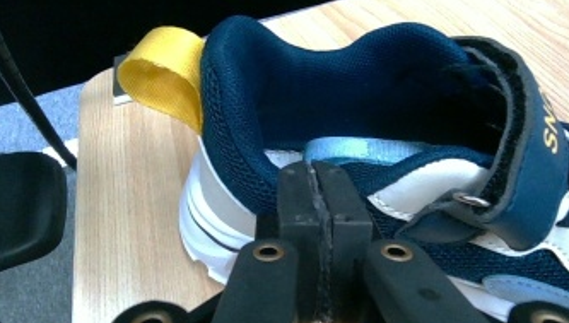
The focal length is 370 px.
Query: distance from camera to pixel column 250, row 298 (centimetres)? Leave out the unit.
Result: 5.9
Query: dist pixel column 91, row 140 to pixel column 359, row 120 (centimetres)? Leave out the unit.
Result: 17.7
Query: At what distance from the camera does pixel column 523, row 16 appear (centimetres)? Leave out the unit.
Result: 26.1
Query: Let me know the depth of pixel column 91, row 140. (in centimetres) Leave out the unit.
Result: 23.7
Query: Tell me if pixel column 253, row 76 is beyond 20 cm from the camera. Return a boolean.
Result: False
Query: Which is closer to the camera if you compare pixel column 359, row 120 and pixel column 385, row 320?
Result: pixel column 385, row 320
